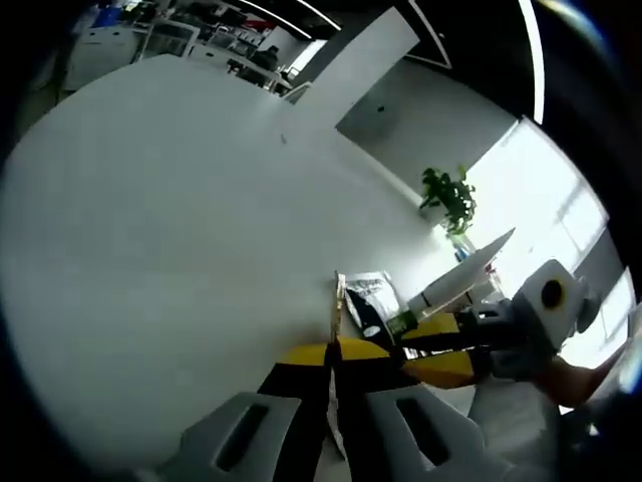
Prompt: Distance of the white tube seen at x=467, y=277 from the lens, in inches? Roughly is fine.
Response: 8in

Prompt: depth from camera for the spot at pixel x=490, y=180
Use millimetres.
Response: 1903mm

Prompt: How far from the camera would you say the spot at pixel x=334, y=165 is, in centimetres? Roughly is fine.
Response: 50cm

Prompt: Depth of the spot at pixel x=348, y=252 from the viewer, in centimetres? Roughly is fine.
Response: 27cm

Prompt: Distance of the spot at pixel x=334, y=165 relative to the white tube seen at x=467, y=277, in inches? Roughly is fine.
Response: 16in

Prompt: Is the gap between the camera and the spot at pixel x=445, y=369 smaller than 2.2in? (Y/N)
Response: N

